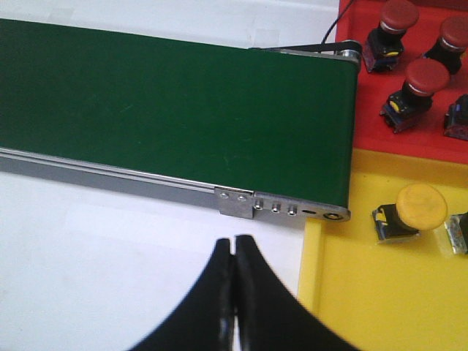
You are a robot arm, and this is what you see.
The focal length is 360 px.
How is the yellow button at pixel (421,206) positioned relative to the gripper's fingertips? Answer with x, y, z in cm, where the camera axes are x right, y down, z forward. -> (14.4, -0.1, 16.5)
